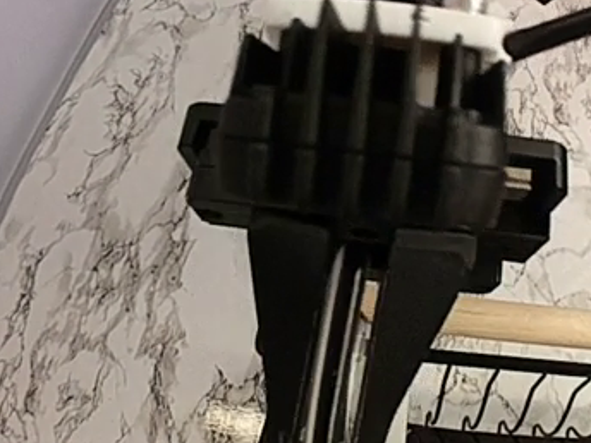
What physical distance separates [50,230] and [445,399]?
1.303ft

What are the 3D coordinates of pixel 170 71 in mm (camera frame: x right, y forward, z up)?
(-139, 619, 165)

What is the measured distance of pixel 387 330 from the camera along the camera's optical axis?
134mm

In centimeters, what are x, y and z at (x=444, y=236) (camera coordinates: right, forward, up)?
(3.4, 13.0, -0.4)

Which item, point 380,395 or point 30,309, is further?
point 30,309

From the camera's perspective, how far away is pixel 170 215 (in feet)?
1.74

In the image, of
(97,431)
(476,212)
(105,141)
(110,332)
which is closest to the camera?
(476,212)

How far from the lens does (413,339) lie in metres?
0.13

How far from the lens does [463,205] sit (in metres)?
0.12

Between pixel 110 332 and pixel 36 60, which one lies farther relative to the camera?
pixel 36 60

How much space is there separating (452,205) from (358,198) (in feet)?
0.07

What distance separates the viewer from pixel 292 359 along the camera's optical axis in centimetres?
13.9

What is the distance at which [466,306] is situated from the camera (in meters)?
0.25

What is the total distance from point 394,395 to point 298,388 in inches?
0.92

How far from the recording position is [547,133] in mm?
508

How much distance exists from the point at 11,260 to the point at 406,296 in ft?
1.67

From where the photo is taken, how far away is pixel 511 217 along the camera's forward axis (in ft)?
0.53

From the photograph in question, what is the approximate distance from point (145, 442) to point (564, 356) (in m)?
0.34

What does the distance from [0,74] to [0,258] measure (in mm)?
195

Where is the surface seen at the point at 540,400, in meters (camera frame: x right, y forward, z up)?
(0.186, 0.405, -0.140)

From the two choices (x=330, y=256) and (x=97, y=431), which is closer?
(x=330, y=256)

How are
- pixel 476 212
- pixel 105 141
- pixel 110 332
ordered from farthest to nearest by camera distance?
pixel 105 141 > pixel 110 332 > pixel 476 212

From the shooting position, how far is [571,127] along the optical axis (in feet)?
1.66
